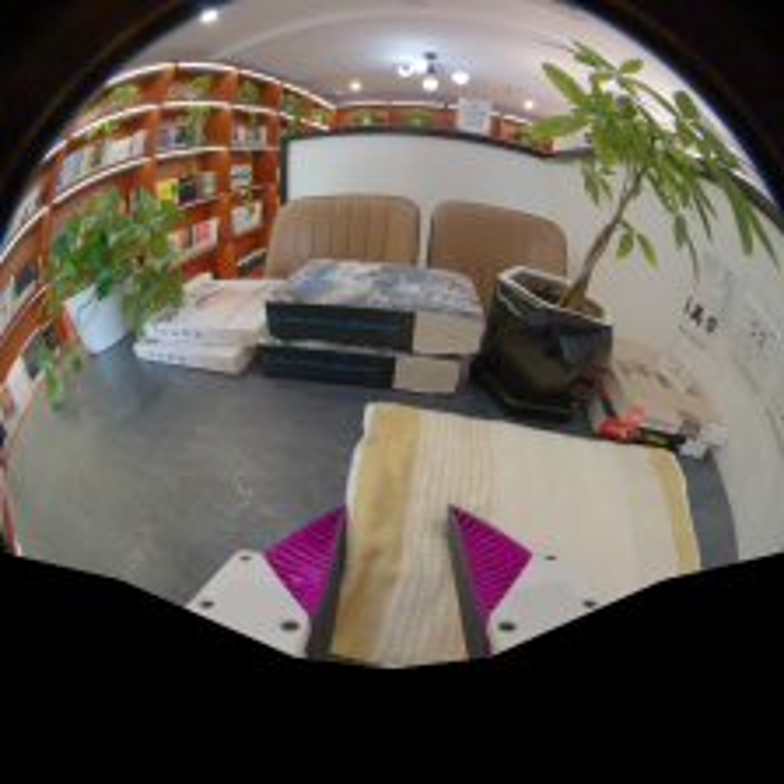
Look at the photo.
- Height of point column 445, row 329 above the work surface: 3 in
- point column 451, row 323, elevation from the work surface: 3 in
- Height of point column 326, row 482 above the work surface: 0 in
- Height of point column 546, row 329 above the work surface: 4 in
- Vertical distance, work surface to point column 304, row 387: 0 in
